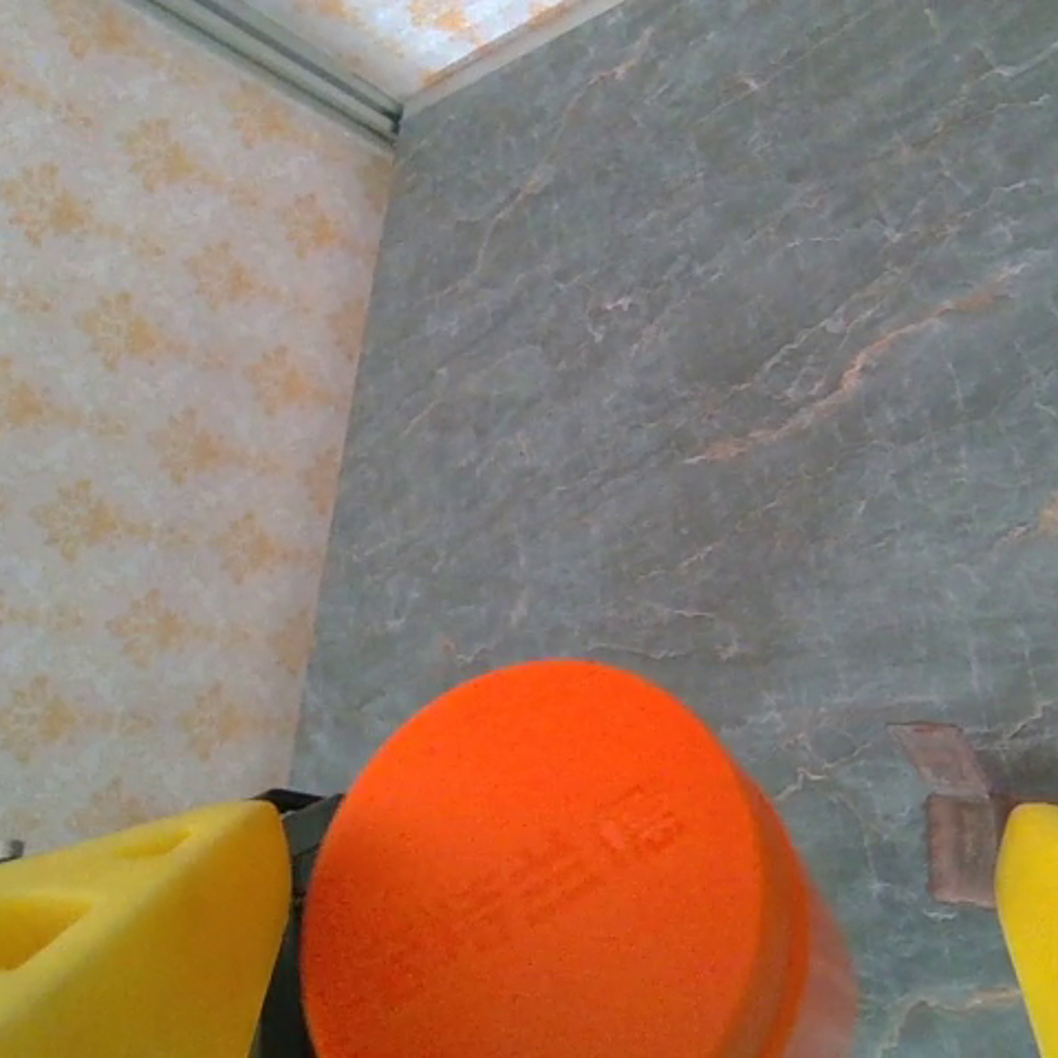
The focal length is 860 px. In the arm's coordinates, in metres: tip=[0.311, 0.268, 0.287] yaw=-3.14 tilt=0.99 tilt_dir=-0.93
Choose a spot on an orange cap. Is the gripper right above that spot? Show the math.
Orange cap: at (556, 876)
Spot straight below the gripper: (644, 845)
Offset right in the image ≈ 0.001 m
Offset up in the image ≈ -0.002 m
Image right, in the arm's axes = (cos(yaw), sin(yaw)) = (cos(-3.14), sin(-3.14)) = (-1.000, -0.002)
Image up, in the arm's axes = (-sin(yaw), cos(yaw)) = (0.002, -1.000)
Move = offset right × image right + offset up × image up = 0.001 × (-1.000, -0.002) + (-0.002) × (0.002, -1.000) = (-0.001, 0.002) m
Goal = tip + move = (0.311, 0.268) + (-0.001, 0.002) = (0.310, 0.270) m
Distance to move = √((-0.001)² + 0.002²) = 0.002 m
Lined up (within 0.02 m)? 0.002 < 0.02, so yes
